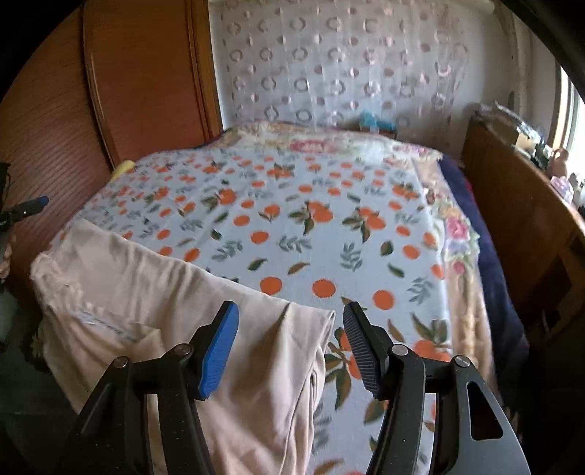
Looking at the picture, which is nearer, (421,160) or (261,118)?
(421,160)

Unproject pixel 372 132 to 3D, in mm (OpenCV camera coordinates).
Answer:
(646, -938, 1558)

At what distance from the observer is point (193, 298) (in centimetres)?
15.3

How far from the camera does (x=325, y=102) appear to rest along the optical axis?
5.554ft

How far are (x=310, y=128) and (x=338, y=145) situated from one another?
0.349 meters

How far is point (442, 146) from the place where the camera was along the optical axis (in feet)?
5.022

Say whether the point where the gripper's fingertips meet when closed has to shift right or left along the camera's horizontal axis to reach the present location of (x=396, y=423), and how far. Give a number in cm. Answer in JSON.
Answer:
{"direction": "right", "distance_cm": 2.6}

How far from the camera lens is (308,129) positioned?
4.241 ft

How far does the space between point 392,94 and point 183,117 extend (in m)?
1.588

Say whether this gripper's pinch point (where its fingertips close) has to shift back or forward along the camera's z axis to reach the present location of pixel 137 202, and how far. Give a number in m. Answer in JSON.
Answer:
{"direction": "forward", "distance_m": 0.125}

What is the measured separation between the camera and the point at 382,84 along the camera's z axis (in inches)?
55.69

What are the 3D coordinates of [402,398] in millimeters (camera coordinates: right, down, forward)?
(32, 42, 51)

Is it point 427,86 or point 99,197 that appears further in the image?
point 427,86

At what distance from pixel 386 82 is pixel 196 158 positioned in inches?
73.64

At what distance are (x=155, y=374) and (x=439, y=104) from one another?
7.129 feet

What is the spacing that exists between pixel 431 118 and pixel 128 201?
210.1 cm

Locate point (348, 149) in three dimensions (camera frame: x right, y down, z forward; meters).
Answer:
(0.286, -0.503, 1.031)

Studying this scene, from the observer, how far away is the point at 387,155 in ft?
3.240

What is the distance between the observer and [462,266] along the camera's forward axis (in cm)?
51.8

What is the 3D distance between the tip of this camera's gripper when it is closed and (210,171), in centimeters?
25.1

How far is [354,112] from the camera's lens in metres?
1.673

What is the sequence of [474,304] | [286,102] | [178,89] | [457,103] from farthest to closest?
[286,102] > [457,103] > [178,89] > [474,304]

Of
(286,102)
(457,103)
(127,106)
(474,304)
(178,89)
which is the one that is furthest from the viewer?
(286,102)

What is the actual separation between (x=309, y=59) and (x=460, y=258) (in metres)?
1.893

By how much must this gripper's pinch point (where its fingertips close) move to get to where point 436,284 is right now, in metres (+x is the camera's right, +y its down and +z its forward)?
(0.134, -0.007, 0.053)

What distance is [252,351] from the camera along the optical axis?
0.422ft

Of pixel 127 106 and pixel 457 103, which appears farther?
pixel 457 103
